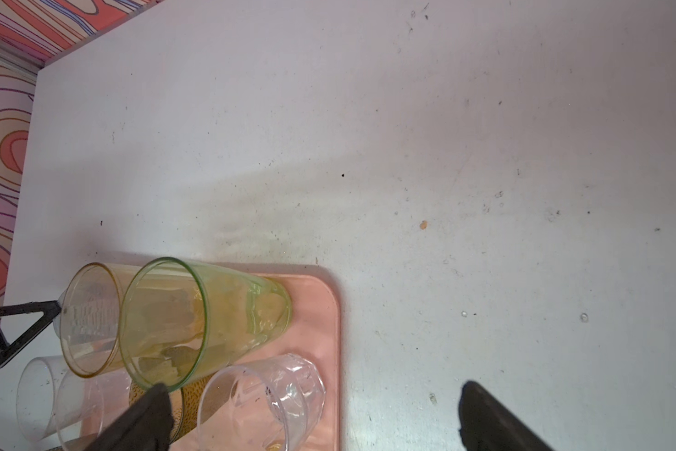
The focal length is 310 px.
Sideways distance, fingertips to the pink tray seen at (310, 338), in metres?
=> 0.003 m to the right
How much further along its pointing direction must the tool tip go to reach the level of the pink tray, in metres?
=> approximately 0.165 m
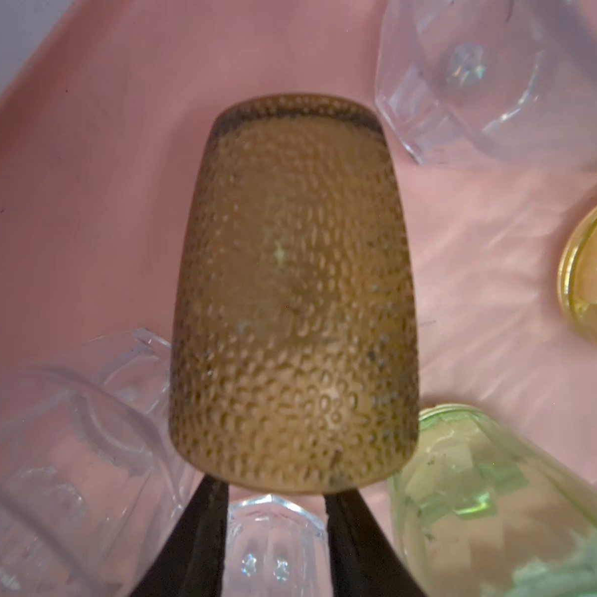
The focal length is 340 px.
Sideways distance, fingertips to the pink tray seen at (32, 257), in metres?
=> 0.102 m to the left
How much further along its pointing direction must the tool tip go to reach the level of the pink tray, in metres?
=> approximately 0.073 m
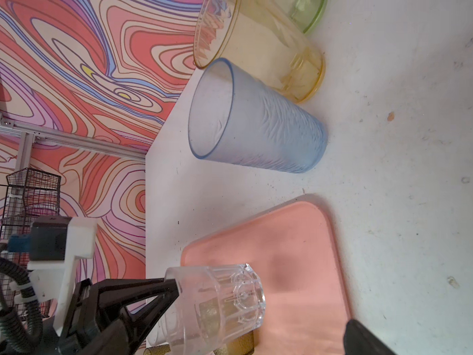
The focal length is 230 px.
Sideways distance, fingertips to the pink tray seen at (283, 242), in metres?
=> 0.071 m to the right
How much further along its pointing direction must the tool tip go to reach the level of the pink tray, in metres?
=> approximately 0.181 m
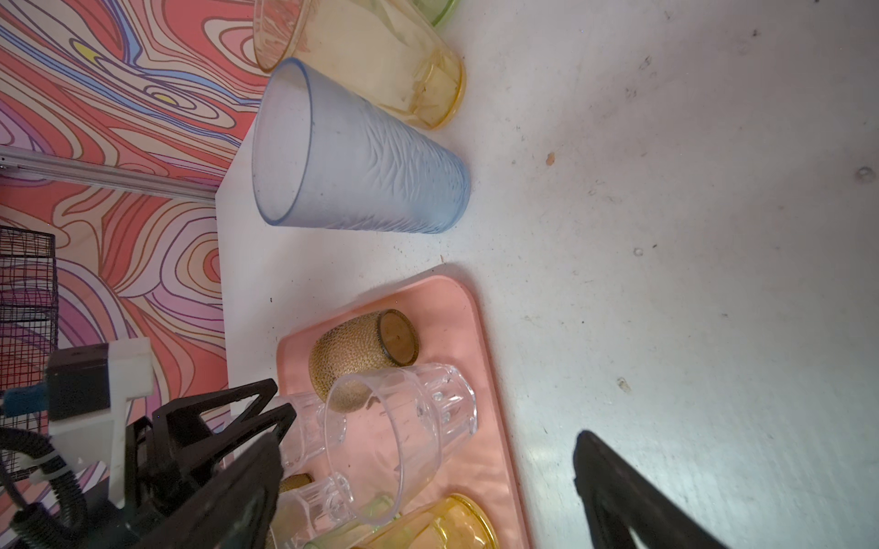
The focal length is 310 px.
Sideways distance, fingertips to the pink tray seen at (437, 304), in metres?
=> 0.016 m to the right
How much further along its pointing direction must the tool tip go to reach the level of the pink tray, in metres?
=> approximately 0.166 m
